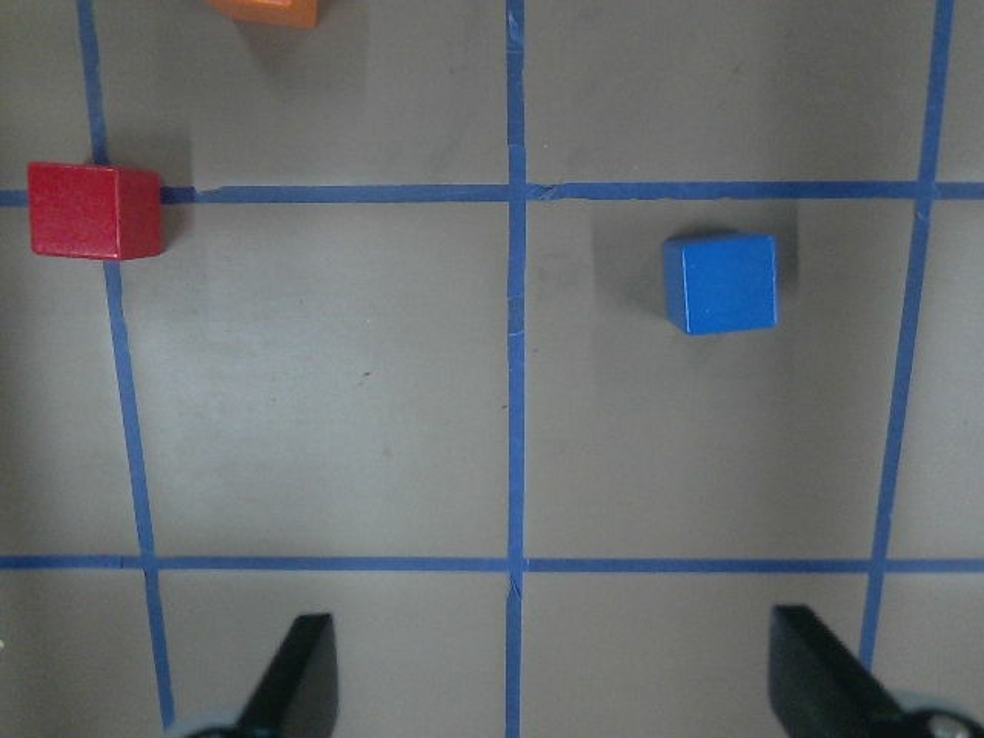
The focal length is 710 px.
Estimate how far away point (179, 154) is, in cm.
41.6
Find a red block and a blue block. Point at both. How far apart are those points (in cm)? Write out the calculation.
Red block: at (89, 211), depth ≈ 37.4 cm
Blue block: at (718, 277), depth ≈ 37.5 cm
Gap in the image plane ≈ 33.2 cm
Depth gap = 37.5 - 37.4 = 0.1 cm
Total distance = sqrt(gap in the image plane^2 + depth gap^2) = sqrt(33.2^2 + 0.1^2) = 33.2 cm
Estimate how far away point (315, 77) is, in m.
0.403
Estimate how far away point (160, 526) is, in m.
0.470
